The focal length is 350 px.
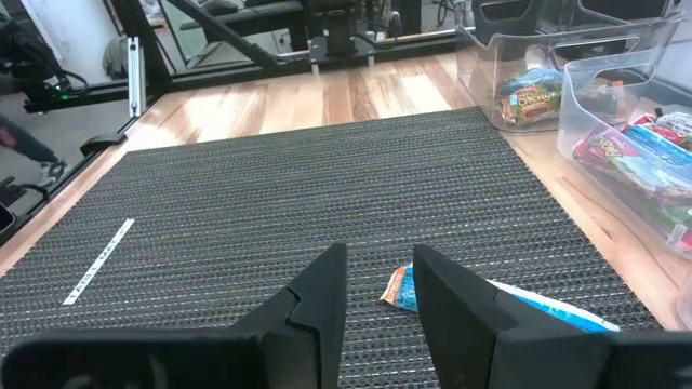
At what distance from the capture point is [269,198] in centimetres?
35.6

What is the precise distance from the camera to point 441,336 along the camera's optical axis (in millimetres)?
83

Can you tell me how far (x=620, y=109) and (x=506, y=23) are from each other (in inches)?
9.83

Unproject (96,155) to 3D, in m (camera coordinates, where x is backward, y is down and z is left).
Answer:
(-0.507, -0.060, 0.367)

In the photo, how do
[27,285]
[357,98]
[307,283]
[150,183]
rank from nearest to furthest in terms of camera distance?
[307,283] → [27,285] → [150,183] → [357,98]

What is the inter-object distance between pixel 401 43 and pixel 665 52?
45.5 centimetres

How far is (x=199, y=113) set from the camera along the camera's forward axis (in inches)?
23.26

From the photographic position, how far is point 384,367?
0.202 m

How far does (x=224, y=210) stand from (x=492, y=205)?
0.827ft

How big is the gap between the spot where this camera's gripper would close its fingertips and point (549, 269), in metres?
0.188

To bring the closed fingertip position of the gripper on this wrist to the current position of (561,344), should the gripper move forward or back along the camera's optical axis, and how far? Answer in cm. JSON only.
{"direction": "back", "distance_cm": 6.6}

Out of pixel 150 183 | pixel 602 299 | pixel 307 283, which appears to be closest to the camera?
pixel 307 283

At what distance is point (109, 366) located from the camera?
3.7cm

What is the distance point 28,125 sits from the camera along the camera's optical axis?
25.70 inches

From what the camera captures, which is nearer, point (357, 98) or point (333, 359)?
point (333, 359)

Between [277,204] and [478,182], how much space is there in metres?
0.194

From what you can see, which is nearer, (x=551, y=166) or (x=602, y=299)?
(x=602, y=299)

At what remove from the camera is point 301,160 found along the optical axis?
0.411 m

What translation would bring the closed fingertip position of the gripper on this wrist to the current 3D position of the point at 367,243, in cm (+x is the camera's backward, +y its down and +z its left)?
(-17.6, 2.0, -0.4)

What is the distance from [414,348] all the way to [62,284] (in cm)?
29.0

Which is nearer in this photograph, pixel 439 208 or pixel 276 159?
pixel 439 208

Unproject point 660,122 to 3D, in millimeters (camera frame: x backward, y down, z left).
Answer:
(-329, -70, -293)

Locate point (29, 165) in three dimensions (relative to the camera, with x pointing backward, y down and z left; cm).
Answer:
(-50.2, -4.4, 46.0)

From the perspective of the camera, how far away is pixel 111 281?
286mm

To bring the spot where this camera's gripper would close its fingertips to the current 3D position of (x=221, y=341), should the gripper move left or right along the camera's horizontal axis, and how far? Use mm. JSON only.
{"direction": "left", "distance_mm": 24}

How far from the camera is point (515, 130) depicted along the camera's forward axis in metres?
0.401
